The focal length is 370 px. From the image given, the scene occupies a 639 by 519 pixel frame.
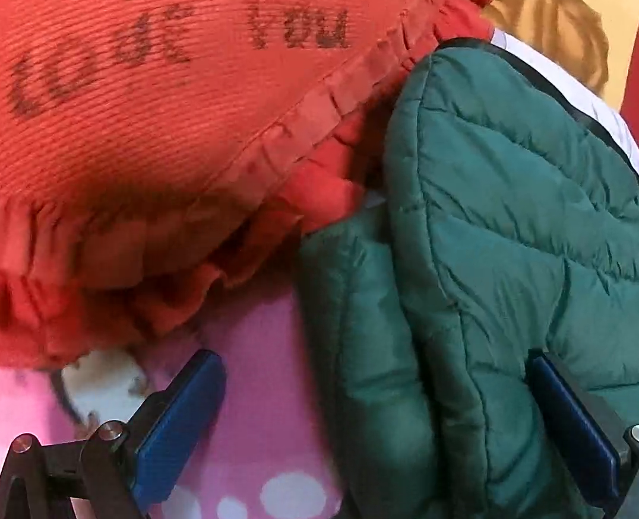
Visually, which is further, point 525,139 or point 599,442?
point 525,139

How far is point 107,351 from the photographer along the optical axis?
0.104 m

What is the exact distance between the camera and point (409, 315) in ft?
0.309

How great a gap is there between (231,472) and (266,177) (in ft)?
0.314

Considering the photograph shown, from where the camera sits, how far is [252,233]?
0.124 metres

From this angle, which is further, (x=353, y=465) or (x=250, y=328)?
(x=250, y=328)

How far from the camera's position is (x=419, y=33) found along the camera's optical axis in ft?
0.497

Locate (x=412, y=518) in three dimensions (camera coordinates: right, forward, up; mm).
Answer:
(22, 78, -70)

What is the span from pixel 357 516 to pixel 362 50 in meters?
0.165

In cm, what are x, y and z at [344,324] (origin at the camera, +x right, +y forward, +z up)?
(0.7, 9.7, -1.8)

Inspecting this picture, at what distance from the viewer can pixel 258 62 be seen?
0.329 ft

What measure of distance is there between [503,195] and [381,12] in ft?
0.303

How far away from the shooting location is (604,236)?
0.380 ft

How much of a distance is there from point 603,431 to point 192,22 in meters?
0.149

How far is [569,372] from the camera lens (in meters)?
0.083

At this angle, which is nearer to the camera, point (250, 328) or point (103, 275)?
point (103, 275)

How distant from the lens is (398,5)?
5.17 inches

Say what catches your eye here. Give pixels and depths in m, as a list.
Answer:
- red ruffled cushion [131, 66]: 0.076 m
